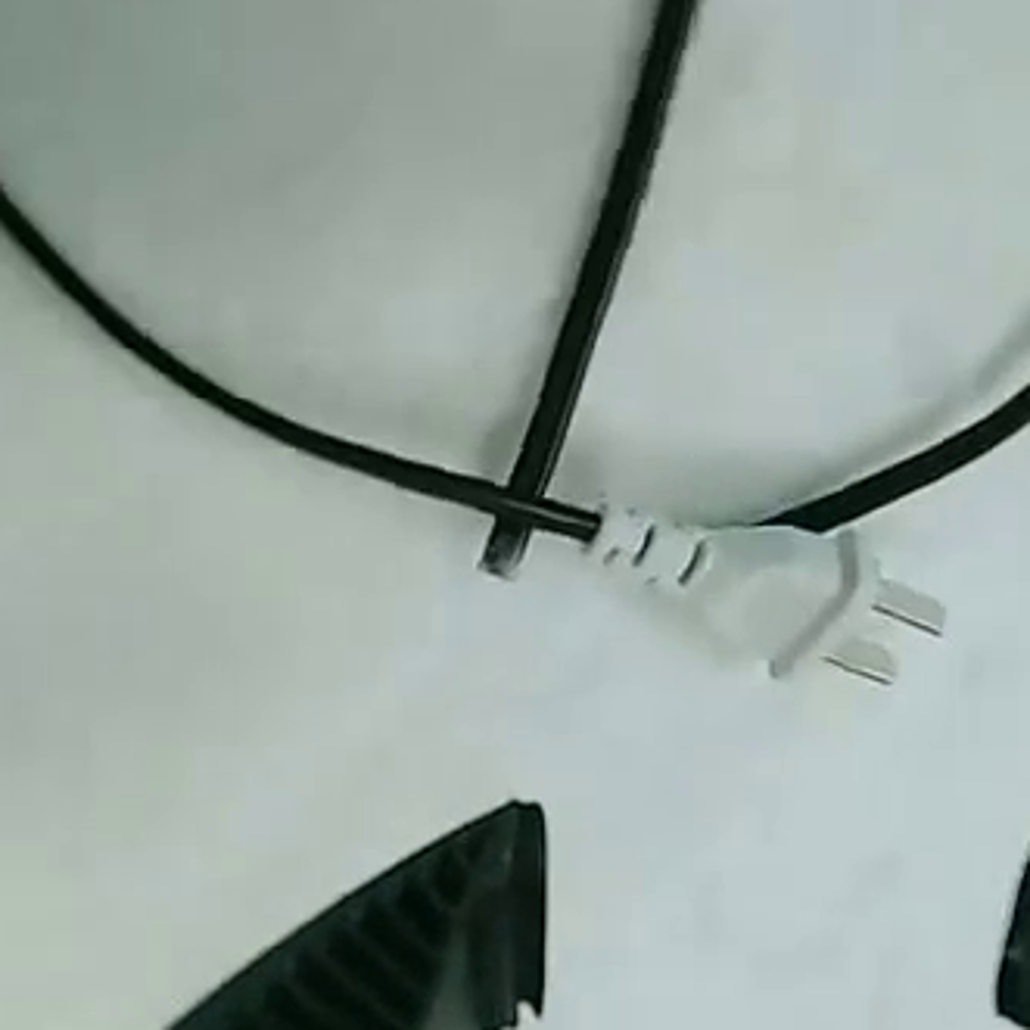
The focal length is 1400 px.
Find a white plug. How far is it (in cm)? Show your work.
Pixel: (791, 599)
Endpoints: (760, 659), (772, 526)
Span in pixels = √((772 - 760)² + (659 - 526)²) = 134 px
Physical span ≈ 2.1 cm
Distance from the camera = focal length · physical span / span in pixels = 1400 · 2.1 / 134 = 21.9 cm
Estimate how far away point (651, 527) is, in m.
0.207
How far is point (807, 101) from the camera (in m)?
0.199
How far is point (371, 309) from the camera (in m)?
0.188
